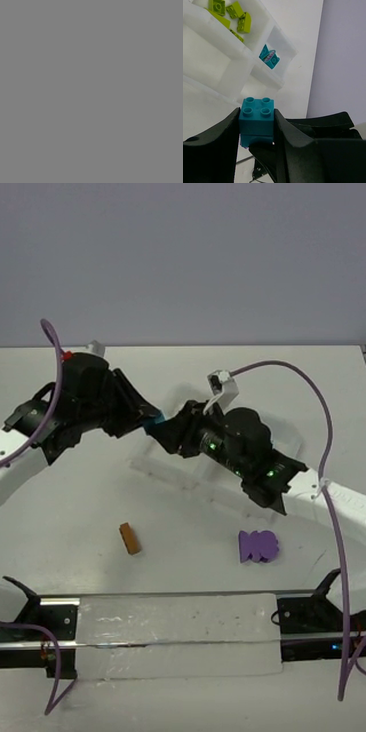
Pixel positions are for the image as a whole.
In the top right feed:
how far the white tray at (243, 66) from the point at (292, 157) ~31.4 cm.
Could you check which is nearer to the camera, the point at (292, 157) or the white tray at (243, 66)? The point at (292, 157).
So how much further back is the point at (223, 18) than the point at (334, 127), then? ~14.2 cm.
How far off is the point at (228, 40) from whoever took this picture? ~29.7 cm.
Does the point at (270, 31) or the point at (348, 25) sit farther from the camera? The point at (348, 25).
